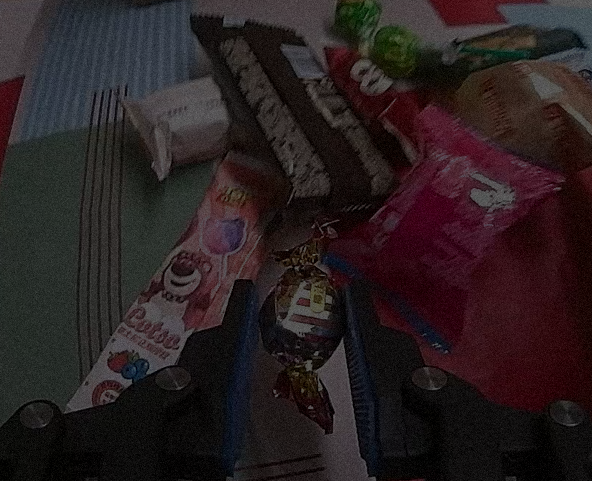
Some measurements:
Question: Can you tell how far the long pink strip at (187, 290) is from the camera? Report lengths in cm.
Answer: About 15.3 cm.

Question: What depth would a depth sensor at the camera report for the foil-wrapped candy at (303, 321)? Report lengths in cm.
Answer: It's roughly 11.1 cm from the lens.

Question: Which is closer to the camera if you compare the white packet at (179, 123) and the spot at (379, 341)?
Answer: The spot at (379, 341) is nearer.

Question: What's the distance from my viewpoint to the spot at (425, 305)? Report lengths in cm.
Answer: 15.0 cm, roughly.

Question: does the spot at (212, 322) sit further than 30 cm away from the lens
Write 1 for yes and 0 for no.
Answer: 0

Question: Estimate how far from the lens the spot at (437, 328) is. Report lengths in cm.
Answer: I'd estimate 15.2 cm.

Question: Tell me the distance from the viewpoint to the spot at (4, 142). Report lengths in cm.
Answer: It's roughly 20.0 cm from the lens.

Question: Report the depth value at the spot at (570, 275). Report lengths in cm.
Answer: That's 16.2 cm.

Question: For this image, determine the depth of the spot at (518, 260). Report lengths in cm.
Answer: Roughly 16.6 cm from the viewpoint.

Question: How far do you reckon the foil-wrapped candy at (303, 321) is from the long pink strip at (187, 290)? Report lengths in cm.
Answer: I get 5.8 cm.

